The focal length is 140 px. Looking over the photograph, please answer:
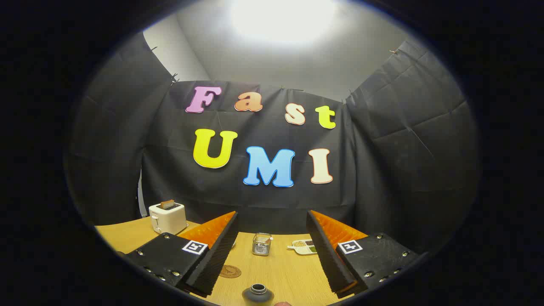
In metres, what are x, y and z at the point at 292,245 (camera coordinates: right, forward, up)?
(0.081, 0.540, -0.477)

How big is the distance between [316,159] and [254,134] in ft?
1.514

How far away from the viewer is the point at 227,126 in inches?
37.07

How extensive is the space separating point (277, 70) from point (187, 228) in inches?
95.98

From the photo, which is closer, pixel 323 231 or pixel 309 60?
pixel 323 231

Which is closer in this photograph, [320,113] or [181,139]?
[181,139]

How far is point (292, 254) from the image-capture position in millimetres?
450

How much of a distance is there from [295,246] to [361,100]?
4.007 feet

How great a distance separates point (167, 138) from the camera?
86.3 cm

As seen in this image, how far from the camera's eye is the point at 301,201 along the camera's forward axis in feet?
2.678

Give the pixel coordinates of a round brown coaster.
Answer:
[230,271]

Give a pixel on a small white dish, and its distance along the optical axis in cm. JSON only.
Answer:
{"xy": [304, 247], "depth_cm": 50.1}

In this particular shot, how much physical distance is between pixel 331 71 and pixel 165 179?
2.479m

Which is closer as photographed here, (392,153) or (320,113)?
(392,153)

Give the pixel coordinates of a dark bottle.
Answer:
(257, 293)

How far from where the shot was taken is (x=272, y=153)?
0.902 meters

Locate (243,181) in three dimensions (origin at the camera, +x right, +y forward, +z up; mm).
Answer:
(-199, 839, -165)

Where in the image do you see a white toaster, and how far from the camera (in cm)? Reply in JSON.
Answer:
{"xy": [167, 217], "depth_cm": 44.6}

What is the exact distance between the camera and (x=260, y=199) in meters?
0.816

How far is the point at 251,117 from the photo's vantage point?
3.189 feet

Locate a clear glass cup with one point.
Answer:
(262, 244)

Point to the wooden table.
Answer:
(293, 272)

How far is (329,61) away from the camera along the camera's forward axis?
4.661ft
